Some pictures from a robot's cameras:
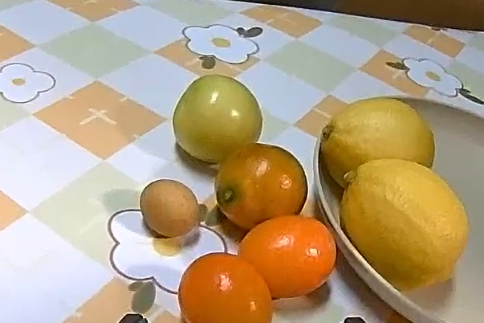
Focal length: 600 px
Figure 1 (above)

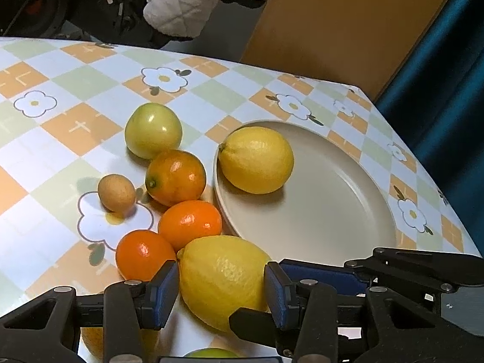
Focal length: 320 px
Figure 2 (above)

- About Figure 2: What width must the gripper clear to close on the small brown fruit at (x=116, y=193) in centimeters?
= 2.8
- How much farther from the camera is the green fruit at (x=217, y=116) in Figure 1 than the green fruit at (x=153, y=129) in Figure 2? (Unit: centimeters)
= 6.4
